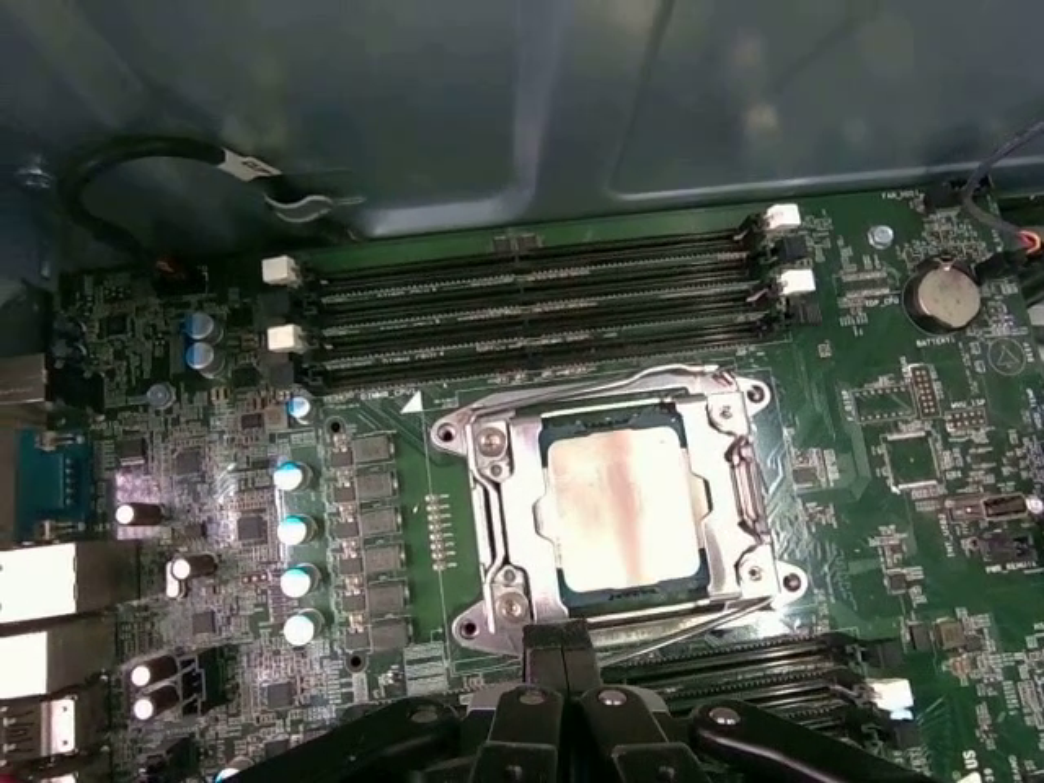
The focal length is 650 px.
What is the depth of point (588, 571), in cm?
17.8
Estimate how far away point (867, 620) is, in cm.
18.7
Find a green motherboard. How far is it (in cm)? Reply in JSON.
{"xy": [898, 428], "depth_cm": 19.8}
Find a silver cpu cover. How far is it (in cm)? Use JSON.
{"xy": [604, 509], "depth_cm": 18.1}
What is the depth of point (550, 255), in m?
0.200
